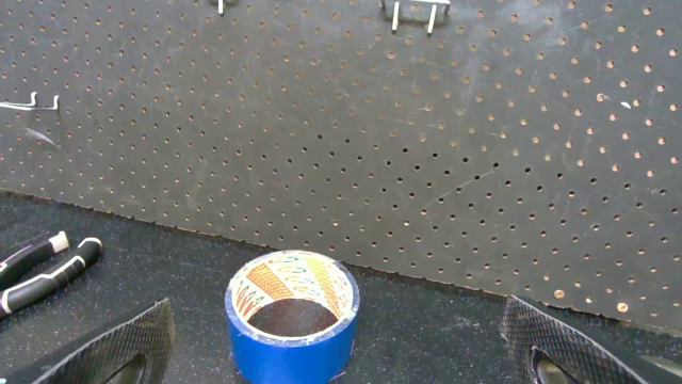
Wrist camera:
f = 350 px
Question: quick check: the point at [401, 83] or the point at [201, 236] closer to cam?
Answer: I'd say the point at [401, 83].

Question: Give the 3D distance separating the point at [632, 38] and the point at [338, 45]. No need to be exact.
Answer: About 23 cm apart.

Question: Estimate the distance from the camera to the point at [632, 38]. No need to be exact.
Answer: 26 cm.

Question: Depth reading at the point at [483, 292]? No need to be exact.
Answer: 33 cm from the camera.

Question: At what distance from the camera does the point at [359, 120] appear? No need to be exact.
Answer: 31 cm.

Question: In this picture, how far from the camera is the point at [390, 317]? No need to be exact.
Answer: The camera is 29 cm from the point at [390, 317].

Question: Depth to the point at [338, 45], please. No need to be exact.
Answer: That's 30 cm.

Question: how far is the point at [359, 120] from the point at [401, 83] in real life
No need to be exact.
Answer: Roughly 5 cm in a straight line.

